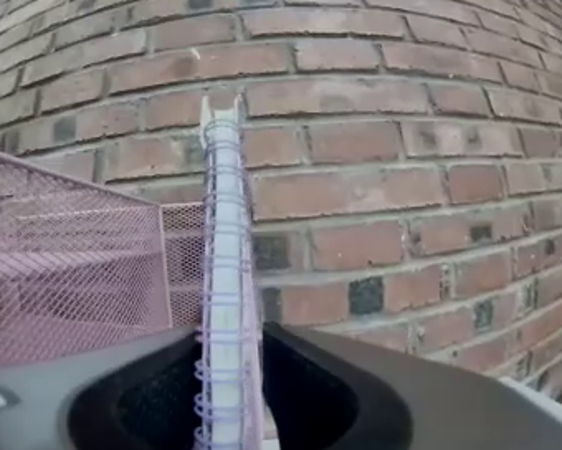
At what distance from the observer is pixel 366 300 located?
0.921ft

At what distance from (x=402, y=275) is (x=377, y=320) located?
0.058 m

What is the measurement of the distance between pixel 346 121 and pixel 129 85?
276mm

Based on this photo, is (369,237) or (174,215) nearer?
(174,215)

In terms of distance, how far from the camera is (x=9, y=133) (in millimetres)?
227

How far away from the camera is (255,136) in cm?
26.9

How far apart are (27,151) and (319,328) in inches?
17.81

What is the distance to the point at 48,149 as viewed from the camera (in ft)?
0.778

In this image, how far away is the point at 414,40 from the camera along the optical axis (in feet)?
0.977

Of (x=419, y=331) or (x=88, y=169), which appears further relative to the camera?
(x=419, y=331)

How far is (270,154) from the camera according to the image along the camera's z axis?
27.1 cm

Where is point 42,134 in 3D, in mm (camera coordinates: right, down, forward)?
(-326, -120, 235)

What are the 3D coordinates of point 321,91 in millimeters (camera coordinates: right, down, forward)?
(53, -159, 279)

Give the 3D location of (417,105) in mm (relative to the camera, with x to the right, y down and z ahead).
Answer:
(184, -151, 294)

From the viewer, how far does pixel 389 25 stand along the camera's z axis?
294 mm

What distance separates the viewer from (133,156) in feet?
0.827

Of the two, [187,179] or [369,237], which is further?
[369,237]

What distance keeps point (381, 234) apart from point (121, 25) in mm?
453

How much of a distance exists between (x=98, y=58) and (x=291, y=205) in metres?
0.336

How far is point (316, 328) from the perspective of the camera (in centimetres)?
27.3

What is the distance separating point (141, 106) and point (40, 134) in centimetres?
16.5
